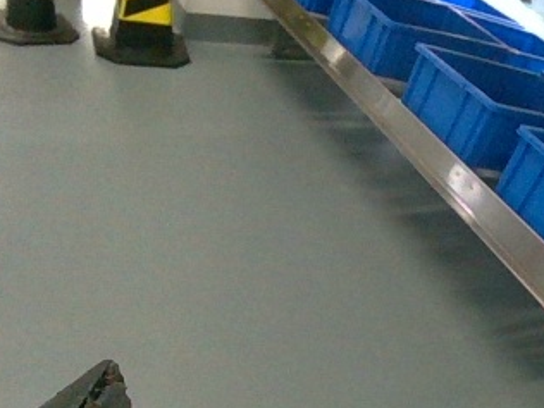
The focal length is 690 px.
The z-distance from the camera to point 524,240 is 1.400 metres.
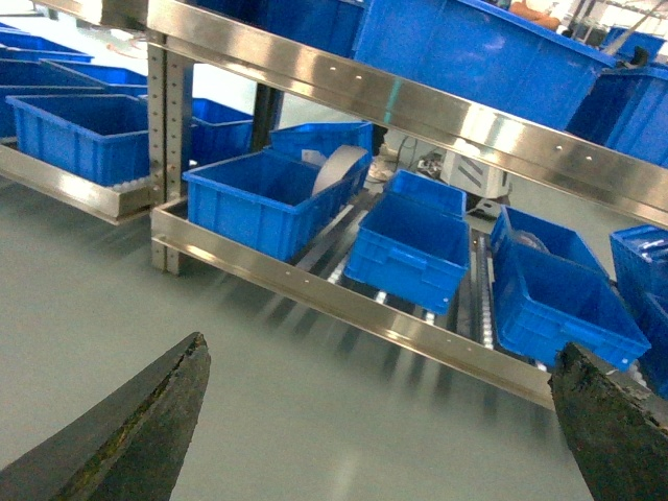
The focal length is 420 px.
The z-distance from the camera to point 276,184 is 1.593 metres.
